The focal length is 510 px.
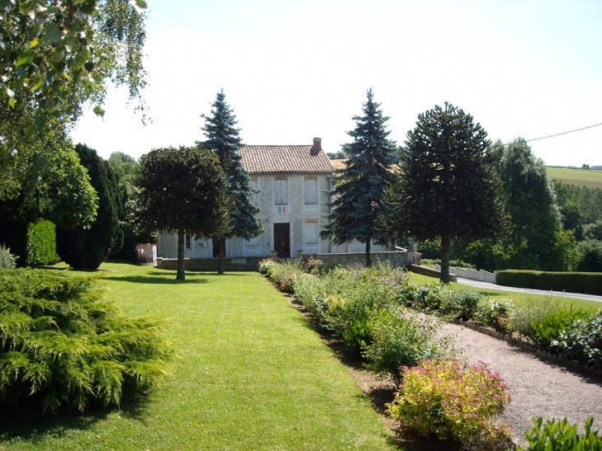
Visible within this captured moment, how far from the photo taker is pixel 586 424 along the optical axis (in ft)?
13.3

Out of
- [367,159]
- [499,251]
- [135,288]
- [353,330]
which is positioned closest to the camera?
[353,330]

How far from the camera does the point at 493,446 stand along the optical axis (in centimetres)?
479

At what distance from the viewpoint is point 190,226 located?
73.3 ft

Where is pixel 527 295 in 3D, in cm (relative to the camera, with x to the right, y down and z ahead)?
(531, 165, 1198)

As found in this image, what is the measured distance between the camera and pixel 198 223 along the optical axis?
22.3 metres

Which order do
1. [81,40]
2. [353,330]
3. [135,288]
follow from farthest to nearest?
[135,288]
[353,330]
[81,40]

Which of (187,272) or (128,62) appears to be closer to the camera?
(128,62)

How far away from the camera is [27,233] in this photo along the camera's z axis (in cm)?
1959

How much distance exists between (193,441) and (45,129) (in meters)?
5.97

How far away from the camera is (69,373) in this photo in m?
5.04

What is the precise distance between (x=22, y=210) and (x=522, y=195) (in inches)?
1545

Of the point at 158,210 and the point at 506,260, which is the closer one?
the point at 158,210

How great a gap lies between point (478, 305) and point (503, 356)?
3284 millimetres

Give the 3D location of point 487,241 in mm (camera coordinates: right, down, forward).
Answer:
(15997, 1416, 43732)

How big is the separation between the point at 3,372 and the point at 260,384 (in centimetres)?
316

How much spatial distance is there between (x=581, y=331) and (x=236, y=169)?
24.2 meters

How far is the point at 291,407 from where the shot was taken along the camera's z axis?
6.17 metres

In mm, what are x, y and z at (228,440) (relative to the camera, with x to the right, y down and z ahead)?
(-746, 2212, 5234)

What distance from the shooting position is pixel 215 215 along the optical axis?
2248 cm

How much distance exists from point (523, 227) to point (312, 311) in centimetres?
3617

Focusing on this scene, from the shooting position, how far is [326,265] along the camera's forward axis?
31298mm

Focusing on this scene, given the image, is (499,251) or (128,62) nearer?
(128,62)
